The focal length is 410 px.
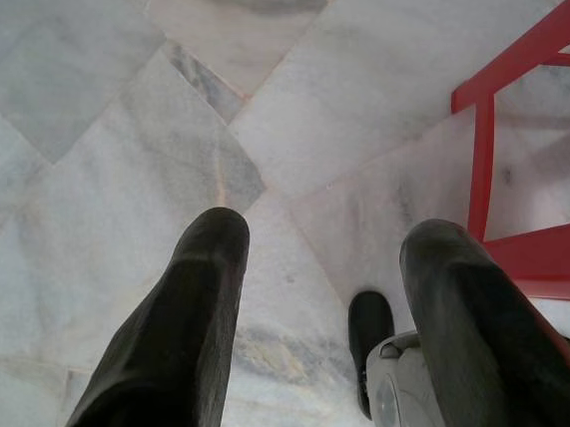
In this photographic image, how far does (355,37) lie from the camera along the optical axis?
0.691 m

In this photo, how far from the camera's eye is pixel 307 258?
0.665 metres

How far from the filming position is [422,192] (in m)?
0.649

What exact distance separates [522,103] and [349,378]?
1.729 feet

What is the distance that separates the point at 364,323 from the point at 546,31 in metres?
0.443

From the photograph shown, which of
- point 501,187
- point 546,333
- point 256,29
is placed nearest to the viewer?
point 546,333

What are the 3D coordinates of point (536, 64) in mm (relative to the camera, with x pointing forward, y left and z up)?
(421, -267, 159)

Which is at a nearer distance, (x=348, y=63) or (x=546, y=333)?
(x=546, y=333)

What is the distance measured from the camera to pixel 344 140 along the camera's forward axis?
67.5 centimetres

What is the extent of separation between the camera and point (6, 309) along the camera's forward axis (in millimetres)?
745

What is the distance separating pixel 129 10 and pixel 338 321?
0.674 meters

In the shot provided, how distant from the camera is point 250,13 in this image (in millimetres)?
719

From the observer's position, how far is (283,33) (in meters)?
0.708

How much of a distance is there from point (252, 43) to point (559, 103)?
52.1cm

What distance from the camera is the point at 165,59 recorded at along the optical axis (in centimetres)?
73.4

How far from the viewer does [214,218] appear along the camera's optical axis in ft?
0.328

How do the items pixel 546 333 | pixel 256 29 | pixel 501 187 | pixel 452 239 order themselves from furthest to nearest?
pixel 256 29, pixel 501 187, pixel 452 239, pixel 546 333

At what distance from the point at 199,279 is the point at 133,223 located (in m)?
0.693

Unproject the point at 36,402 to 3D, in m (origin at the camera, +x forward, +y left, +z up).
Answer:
(0.721, 0.443, -0.337)

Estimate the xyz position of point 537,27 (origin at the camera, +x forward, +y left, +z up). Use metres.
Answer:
(0.427, -0.272, 0.201)

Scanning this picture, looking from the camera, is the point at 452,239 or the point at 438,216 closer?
the point at 452,239

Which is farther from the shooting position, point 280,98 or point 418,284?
point 280,98

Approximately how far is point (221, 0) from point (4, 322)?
70.4cm
